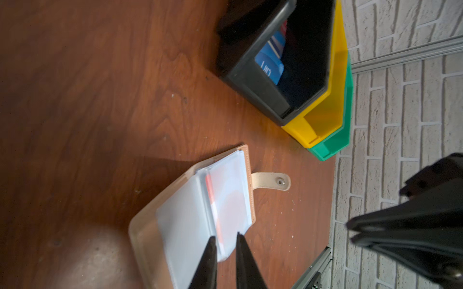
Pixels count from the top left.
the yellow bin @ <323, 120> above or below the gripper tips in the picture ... above
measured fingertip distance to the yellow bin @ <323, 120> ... 284 millimetres
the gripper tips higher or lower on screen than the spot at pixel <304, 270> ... higher
